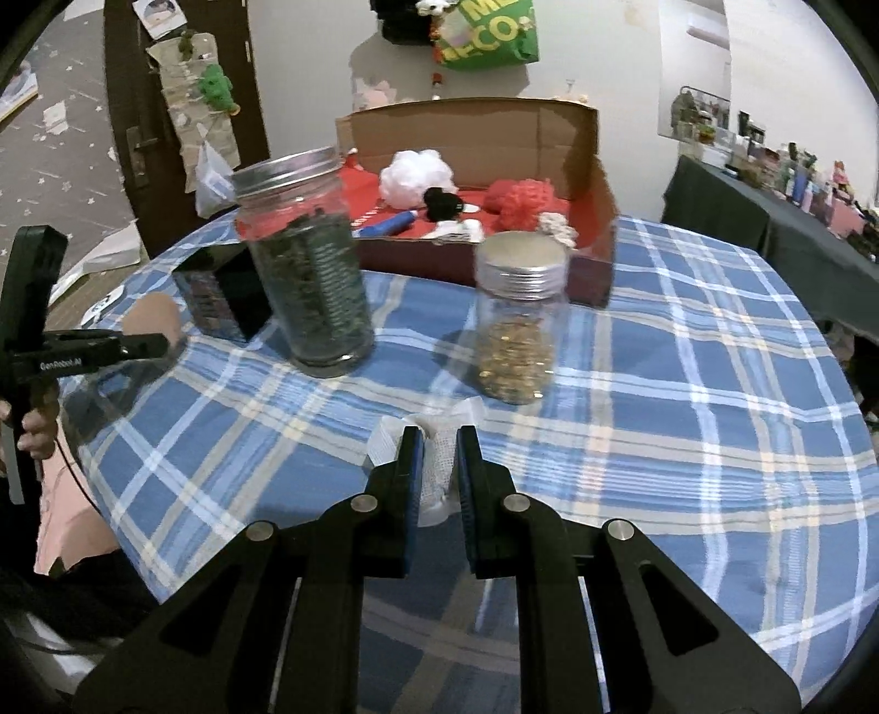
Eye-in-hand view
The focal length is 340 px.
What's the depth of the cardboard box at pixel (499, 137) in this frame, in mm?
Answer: about 385 millimetres
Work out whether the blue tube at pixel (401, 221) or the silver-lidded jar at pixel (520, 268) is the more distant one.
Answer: the blue tube
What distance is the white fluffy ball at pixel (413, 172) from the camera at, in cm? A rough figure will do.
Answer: about 36 centimetres
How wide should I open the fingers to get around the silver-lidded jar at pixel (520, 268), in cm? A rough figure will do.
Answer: about 4 centimetres
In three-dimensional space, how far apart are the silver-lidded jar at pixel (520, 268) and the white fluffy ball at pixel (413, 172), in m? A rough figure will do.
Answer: about 0.30 metres
